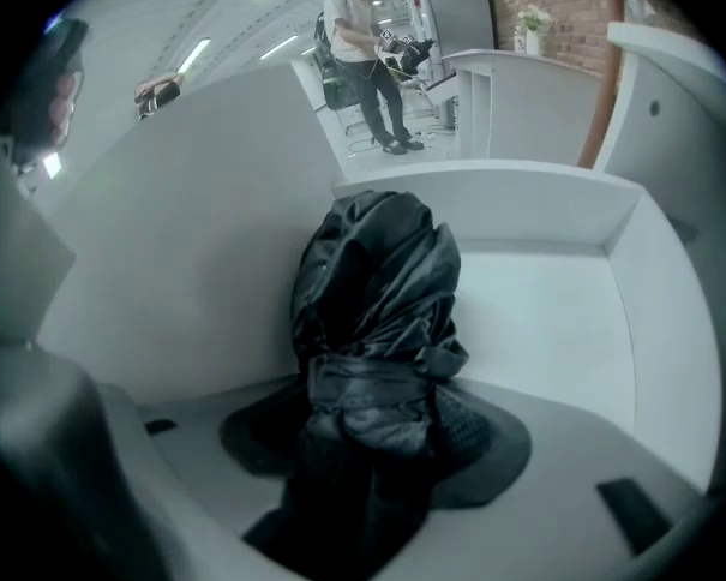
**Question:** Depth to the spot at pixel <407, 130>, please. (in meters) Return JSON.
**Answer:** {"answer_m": 1.218}

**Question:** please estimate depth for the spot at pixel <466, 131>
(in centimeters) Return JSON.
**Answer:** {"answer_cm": 91.5}

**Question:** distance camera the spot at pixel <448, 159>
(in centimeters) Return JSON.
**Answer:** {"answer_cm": 111.4}

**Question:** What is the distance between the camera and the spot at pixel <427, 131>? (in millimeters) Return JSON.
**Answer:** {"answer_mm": 1446}

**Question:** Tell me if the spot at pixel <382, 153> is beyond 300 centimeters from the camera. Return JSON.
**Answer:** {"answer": false}

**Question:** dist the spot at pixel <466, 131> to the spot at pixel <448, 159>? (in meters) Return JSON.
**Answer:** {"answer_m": 0.247}

